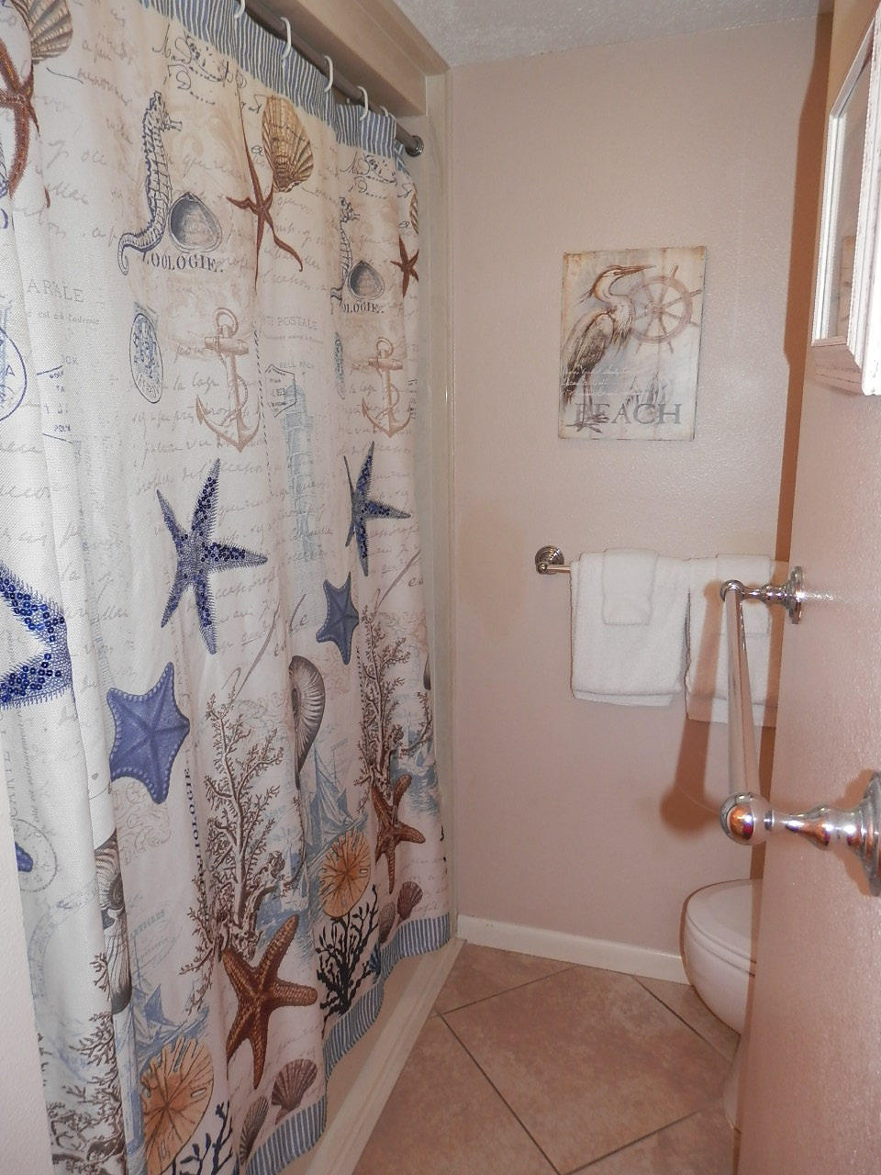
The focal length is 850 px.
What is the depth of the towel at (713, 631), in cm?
189.4
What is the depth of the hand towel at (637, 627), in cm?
196.8
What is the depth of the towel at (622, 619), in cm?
196.8
